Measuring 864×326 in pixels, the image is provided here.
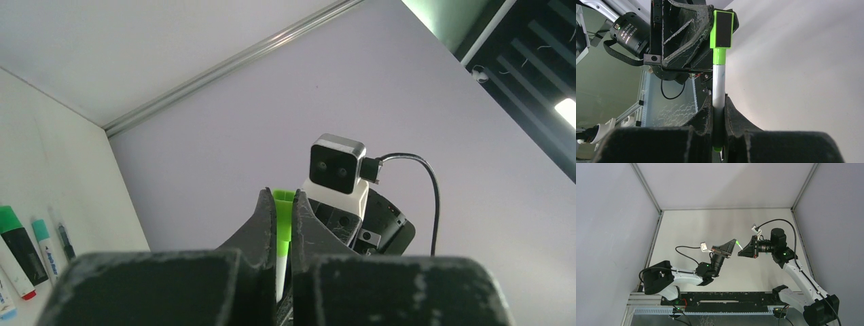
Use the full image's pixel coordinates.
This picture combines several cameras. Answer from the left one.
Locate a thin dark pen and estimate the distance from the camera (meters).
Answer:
(62, 234), 0.425 meters

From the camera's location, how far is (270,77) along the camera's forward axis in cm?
84.9

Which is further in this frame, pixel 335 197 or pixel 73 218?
pixel 73 218

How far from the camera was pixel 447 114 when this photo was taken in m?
0.766

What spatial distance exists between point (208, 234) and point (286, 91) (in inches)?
17.46

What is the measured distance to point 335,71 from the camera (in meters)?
0.838

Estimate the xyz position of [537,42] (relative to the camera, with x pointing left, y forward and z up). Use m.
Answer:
(-1.718, 2.002, 0.849)

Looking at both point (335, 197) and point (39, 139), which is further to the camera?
point (39, 139)

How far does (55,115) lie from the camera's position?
570 mm

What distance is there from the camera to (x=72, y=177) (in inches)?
20.28

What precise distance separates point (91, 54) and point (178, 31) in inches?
7.14

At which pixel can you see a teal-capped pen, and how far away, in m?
(44, 245), 0.385 m

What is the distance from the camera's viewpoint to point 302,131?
787 millimetres

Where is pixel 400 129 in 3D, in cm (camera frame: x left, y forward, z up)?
(-29.1, 76.4, 9.0)

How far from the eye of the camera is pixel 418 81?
2.636 feet

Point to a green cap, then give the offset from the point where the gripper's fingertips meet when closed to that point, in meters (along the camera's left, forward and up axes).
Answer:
(9, 218), offset (0.337, 0.200, -0.048)

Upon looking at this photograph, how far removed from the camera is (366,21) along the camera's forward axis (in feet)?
2.901

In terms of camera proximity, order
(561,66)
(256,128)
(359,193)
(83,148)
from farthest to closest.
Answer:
(561,66), (256,128), (83,148), (359,193)

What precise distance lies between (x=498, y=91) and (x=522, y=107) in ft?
0.675

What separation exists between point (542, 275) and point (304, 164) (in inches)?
22.75

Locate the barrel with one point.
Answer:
(281, 272)
